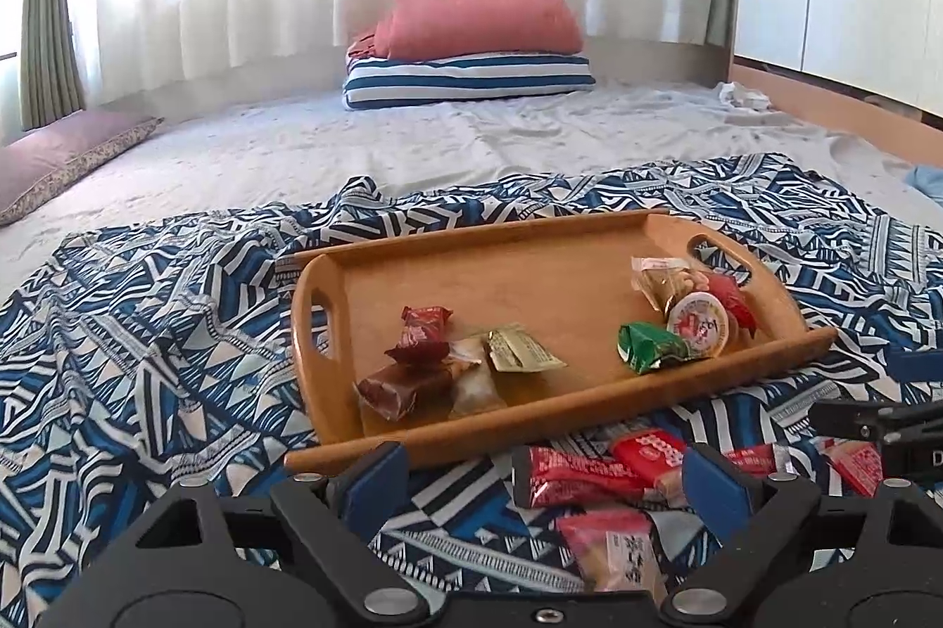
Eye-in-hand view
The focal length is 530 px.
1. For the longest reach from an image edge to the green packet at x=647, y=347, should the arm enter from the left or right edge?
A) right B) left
B) left
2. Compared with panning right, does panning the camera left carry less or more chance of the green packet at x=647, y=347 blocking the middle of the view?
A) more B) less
B) less
